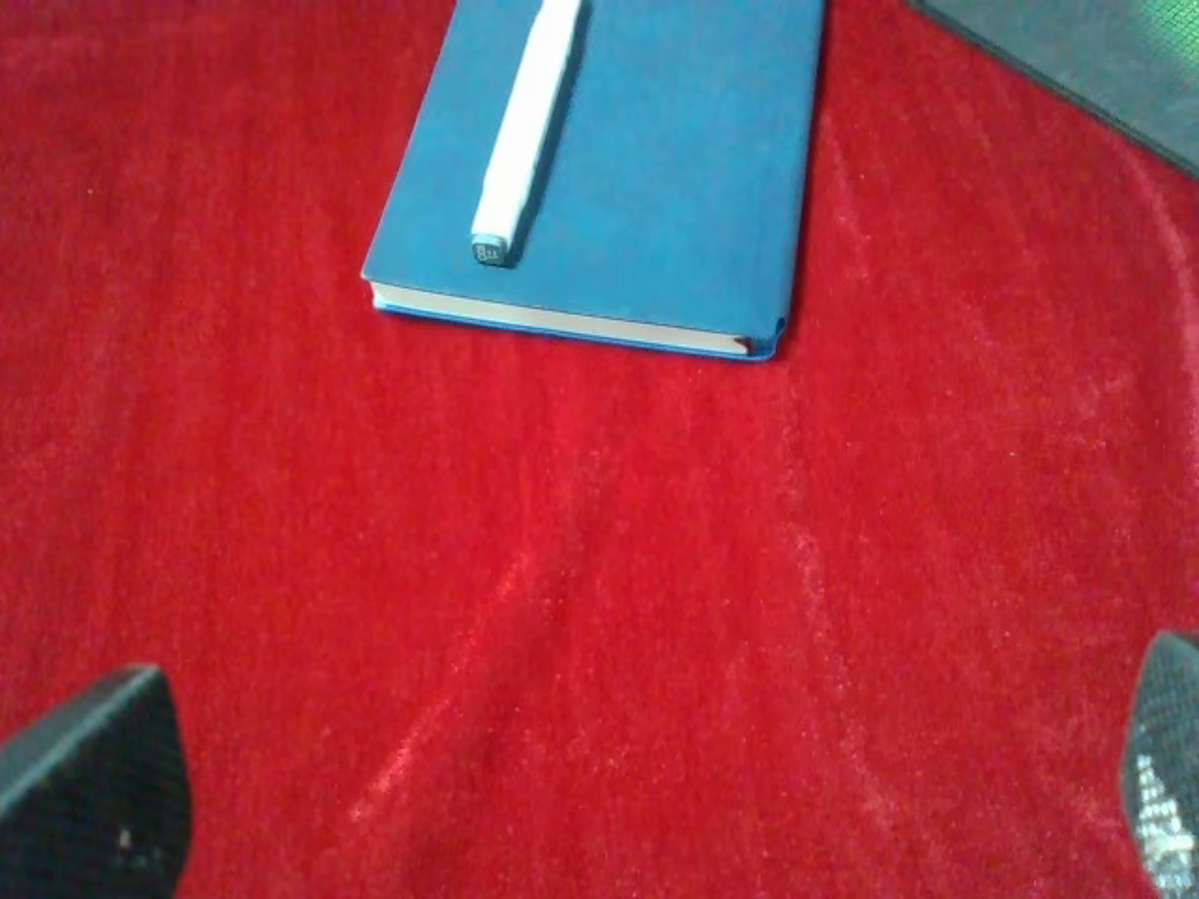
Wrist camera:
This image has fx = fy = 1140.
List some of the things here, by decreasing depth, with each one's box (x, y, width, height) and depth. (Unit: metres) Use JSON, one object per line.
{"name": "dark gray mat", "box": [912, 0, 287, 176], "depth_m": 0.495}
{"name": "blue notebook", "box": [363, 0, 461, 360], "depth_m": 0.440}
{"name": "white marker pen", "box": [470, 0, 111, 266], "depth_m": 0.433}

